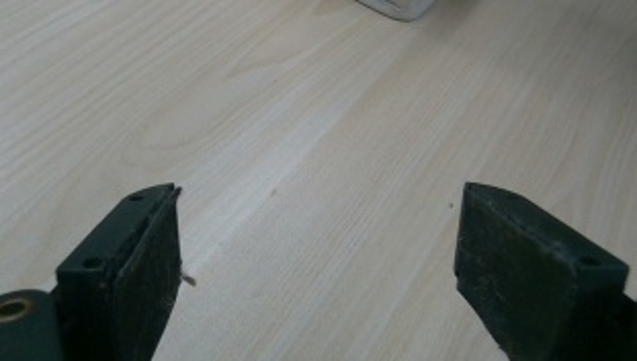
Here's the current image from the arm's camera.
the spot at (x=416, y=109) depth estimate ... 10.7in
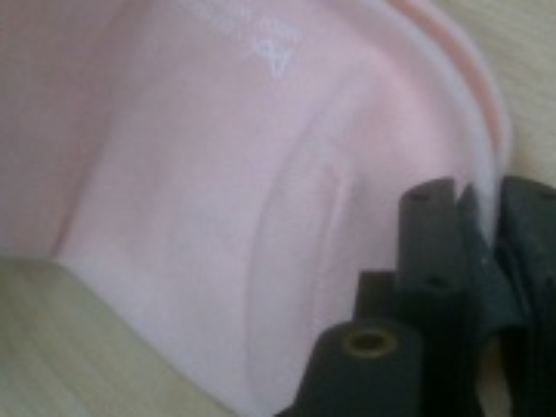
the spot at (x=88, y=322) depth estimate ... 6.0in
